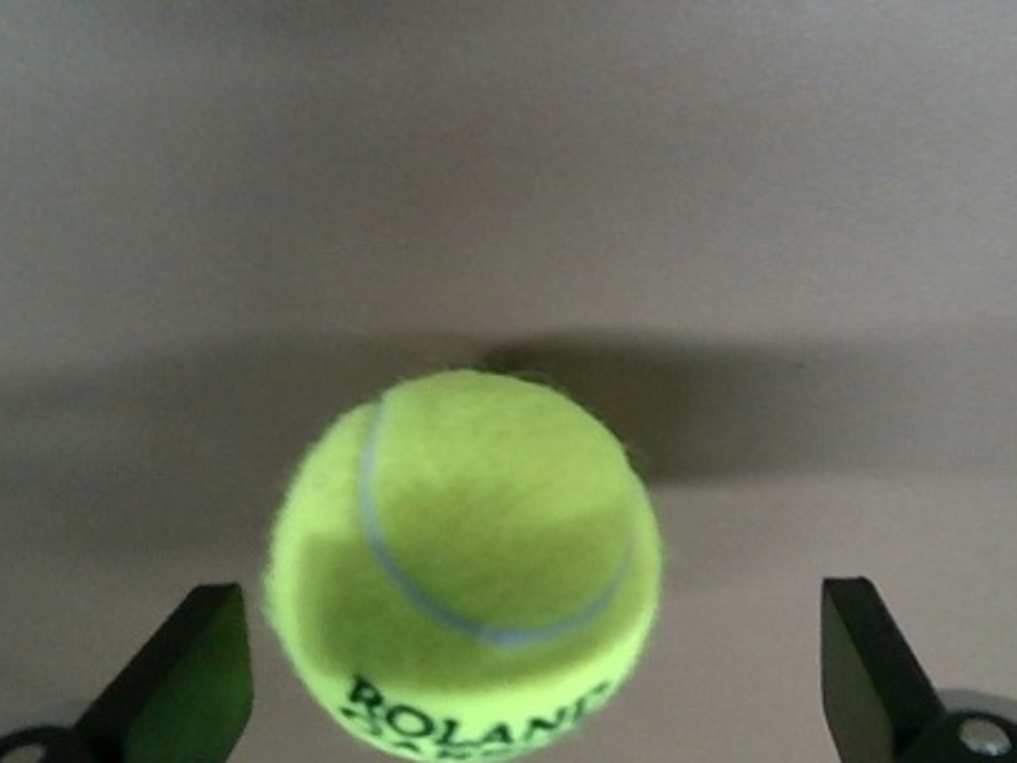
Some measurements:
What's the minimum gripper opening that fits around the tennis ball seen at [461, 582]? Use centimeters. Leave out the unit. 6.1
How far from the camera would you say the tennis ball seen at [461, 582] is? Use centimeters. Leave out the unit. 14.3
